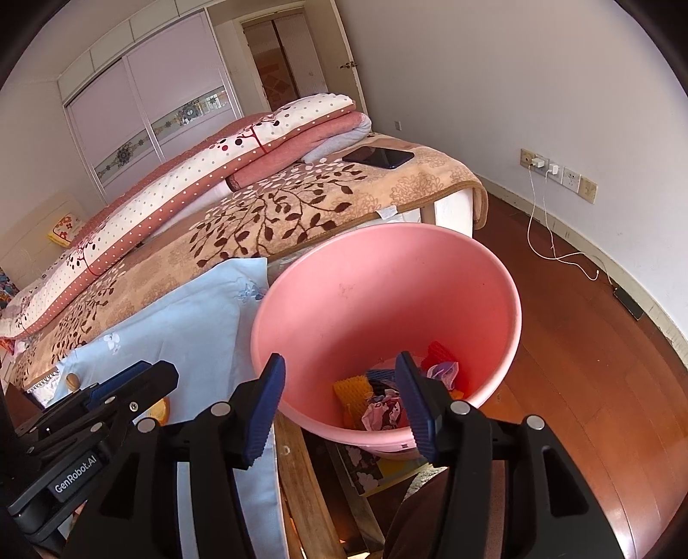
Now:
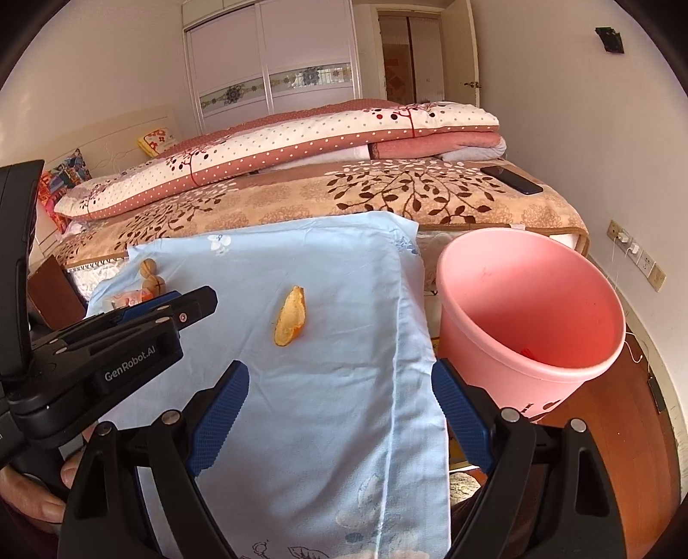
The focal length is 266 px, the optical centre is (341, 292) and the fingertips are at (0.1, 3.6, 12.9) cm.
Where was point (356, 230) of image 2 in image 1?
[205, 292]
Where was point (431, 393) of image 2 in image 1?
[260, 470]
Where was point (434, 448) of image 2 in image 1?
[268, 523]
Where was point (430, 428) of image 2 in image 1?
[261, 504]
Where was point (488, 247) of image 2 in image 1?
[336, 261]
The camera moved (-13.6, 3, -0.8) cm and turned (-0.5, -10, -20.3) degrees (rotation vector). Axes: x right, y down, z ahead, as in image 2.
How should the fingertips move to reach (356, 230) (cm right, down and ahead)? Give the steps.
Same point in image 1: (205, 292)
Lens distortion: too large to triangulate
Estimated depth ≈ 35.9 cm
Right of the camera ≈ 2.1 cm
Down from the camera ≈ -8.5 cm
From the fingertips = (right, down, depth) − fingertips = (2.1, -8.5, 35.9) − (0.1, 3.6, 12.9) = (2.0, -12.1, 23.0) cm
If I closed now, would that point be between the fingertips? no
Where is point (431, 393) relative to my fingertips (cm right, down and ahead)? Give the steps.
Same point in image 1: (260, 470)
Lens distortion: too large to triangulate
Estimated depth ≈ 17.2 cm
Right of the camera ≈ 6.4 cm
Down from the camera ≈ 7.2 cm
From the fingertips = (right, down, depth) − fingertips = (6.4, 7.2, 17.2) − (0.1, 3.6, 12.9) = (6.3, 3.6, 4.3) cm
If I closed now, would that point be between the fingertips? no
